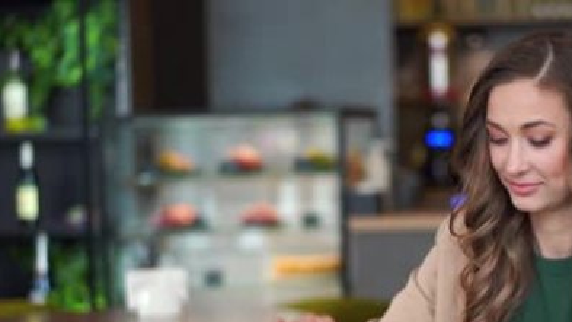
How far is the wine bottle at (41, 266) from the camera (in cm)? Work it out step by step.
Opposite edges: (45, 231), (38, 304)
Actual size: about 32.9 cm
Apparent size = sqrt((45 - 38)^2 + (304 - 231)^2) = 73 px
Focal length: about 1590 px
Distance = focal length * actual size / apparent size = 1590 * 32.9 / 73 = 716.6 cm
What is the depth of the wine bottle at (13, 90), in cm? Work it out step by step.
Opposite edges: (15, 48), (15, 132)
Actual size: about 37.2 cm
Apparent size = 132 - 48 = 84 px
Distance = focal length * actual size / apparent size = 1590 * 37.2 / 84 = 704.1 cm
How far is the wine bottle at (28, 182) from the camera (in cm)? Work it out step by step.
Opposite edges: (25, 140), (29, 223)
Actual size: about 37.2 cm
Apparent size = sqrt((29 - 25)^2 + (223 - 140)^2) = 83 px
Distance = focal length * actual size / apparent size = 1590 * 37.2 / 83 = 712.6 cm
